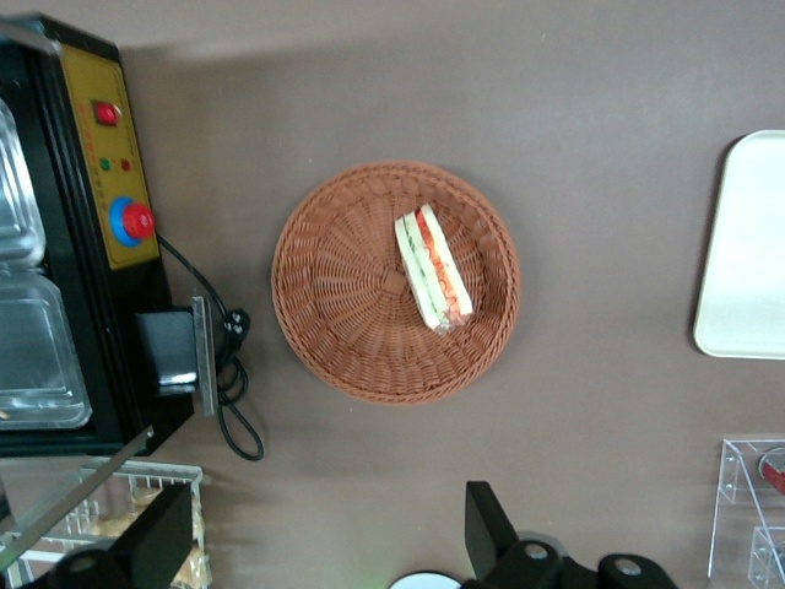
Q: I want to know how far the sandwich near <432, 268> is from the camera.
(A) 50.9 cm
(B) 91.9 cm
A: A
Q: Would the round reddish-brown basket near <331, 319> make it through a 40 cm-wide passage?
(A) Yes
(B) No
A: A
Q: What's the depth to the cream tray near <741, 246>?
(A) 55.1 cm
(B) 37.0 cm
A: A
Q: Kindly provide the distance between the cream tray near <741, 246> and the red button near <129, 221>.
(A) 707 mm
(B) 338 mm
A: A
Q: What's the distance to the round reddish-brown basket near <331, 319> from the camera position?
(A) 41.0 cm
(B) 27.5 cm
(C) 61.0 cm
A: C
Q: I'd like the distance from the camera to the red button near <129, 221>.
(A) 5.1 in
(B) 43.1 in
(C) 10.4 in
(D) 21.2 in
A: D
